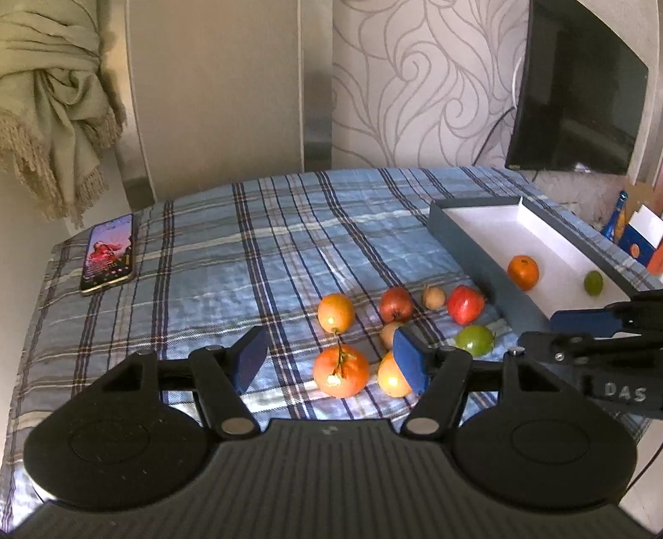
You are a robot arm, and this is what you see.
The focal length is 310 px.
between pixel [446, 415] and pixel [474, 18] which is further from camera pixel [474, 18]
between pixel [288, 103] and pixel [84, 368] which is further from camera pixel [288, 103]
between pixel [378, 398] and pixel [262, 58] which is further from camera pixel [262, 58]
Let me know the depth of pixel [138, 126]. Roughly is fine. 41 centimetres
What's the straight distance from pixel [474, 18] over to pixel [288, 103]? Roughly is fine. 48 centimetres
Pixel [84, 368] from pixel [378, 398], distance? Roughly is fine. 26 centimetres
